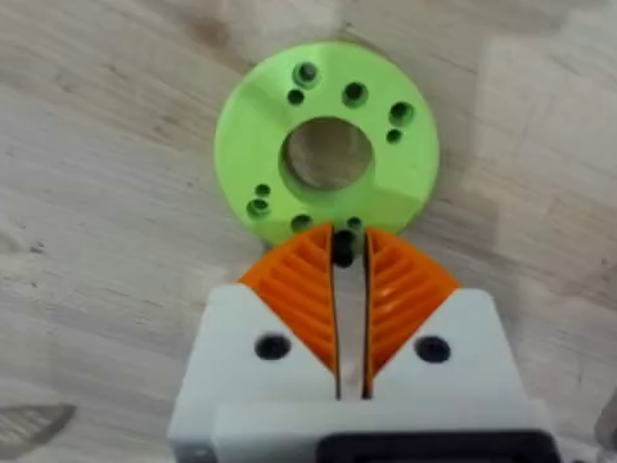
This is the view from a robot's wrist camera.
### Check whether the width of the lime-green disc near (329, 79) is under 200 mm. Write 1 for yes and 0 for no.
1

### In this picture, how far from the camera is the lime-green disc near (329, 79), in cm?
approximately 17 cm

